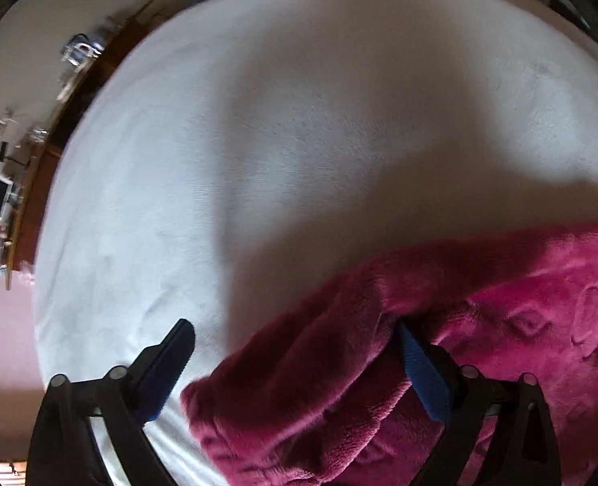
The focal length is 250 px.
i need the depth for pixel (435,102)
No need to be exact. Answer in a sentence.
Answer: The picture puts pixel (435,102) at a depth of 12 cm.
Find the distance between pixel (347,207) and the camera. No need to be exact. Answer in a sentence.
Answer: From the lens, pixel (347,207) is about 13 cm away.
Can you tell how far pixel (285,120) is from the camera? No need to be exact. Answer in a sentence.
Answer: The z-distance from the camera to pixel (285,120) is 15 cm.
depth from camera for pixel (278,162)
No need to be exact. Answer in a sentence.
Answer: The camera sees pixel (278,162) at a depth of 15 cm.
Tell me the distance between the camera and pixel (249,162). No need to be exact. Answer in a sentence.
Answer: The picture puts pixel (249,162) at a depth of 15 cm.
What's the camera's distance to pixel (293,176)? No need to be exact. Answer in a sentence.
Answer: Seen from the camera, pixel (293,176) lies at a depth of 14 cm.
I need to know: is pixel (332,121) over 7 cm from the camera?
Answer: yes
